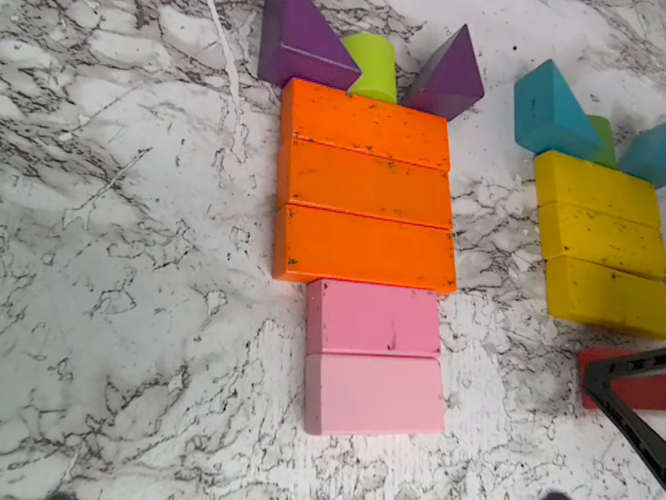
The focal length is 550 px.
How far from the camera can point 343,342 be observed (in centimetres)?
22.7

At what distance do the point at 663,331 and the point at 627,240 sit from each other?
51 mm

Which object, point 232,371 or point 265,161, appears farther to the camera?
point 265,161

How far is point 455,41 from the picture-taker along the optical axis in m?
0.28

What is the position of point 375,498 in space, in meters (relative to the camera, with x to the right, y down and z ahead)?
(0.017, 0.096, 0.236)

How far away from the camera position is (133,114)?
0.22m

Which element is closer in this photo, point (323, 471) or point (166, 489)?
point (166, 489)

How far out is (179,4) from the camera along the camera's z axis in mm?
241

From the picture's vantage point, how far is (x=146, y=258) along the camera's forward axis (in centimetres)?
21.1

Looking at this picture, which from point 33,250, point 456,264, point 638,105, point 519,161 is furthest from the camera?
point 638,105

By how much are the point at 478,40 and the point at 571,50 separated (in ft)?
0.27

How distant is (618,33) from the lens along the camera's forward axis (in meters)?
0.40

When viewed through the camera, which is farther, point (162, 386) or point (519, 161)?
point (519, 161)

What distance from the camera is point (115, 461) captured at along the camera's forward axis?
192mm

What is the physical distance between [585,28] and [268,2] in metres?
0.25

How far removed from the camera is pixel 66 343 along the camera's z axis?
0.19 metres

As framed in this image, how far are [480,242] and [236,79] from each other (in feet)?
0.49

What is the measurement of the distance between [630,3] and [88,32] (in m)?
0.40

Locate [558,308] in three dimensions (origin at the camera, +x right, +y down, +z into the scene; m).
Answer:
(0.119, 0.028, 0.302)

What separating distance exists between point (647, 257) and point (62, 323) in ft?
1.03

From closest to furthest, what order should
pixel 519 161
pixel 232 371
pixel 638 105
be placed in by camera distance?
pixel 232 371 → pixel 519 161 → pixel 638 105

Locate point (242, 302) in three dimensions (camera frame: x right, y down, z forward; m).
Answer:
(-0.038, 0.020, 0.226)

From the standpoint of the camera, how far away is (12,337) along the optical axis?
0.603 ft
